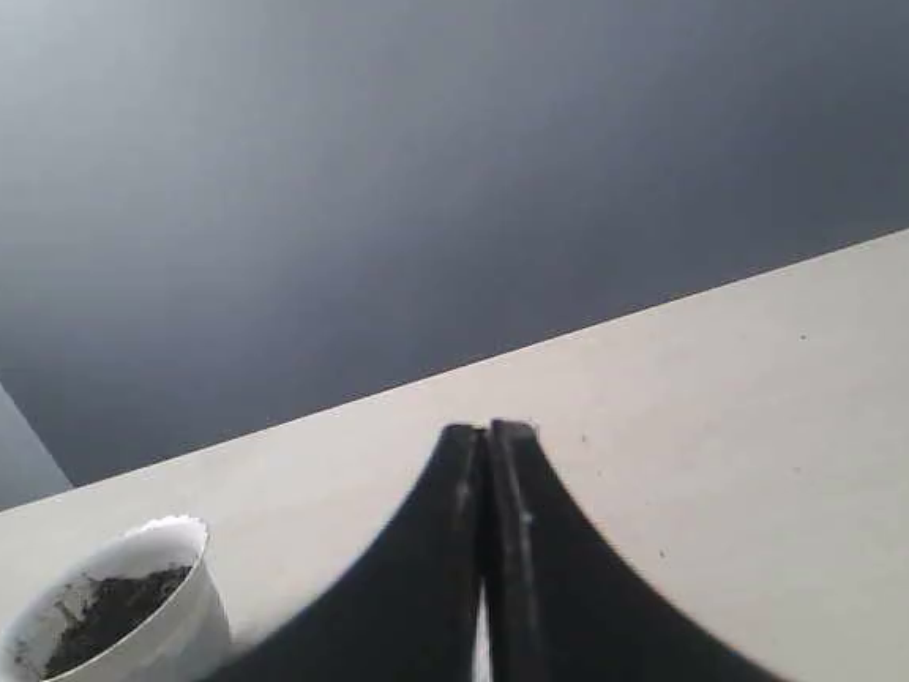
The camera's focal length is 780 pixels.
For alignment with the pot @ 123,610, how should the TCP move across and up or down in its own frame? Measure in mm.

Aligning the claw with the pot @ 123,610 in the gripper's frame takes 214 mm to the left and 277 mm down.

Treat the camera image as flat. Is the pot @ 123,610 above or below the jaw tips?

The pot @ 123,610 appears below the jaw tips in the camera image.

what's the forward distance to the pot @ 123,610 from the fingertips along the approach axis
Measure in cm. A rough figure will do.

27 cm from the fingertips.

